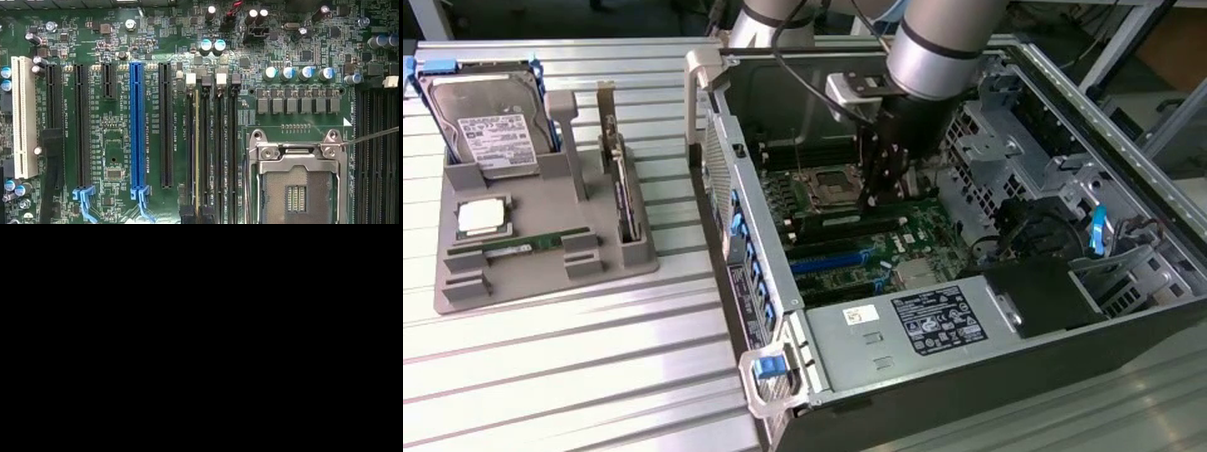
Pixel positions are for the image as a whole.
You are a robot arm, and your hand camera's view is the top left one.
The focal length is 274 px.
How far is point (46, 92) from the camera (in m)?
0.195
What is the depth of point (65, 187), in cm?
20.5
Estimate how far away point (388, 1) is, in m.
0.199
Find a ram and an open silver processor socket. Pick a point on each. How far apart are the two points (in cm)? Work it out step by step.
Ram: pixel (197, 149), depth ≈ 20.1 cm
Open silver processor socket: pixel (297, 191), depth ≈ 20.1 cm
Gap across the image ≈ 8.1 cm
Depth gap = 20.1 − 20.1 = 0.0 cm
Total distance = √(gap across the image² + depth gap²) = √(8.1² + 0.0²) = 8.1 cm
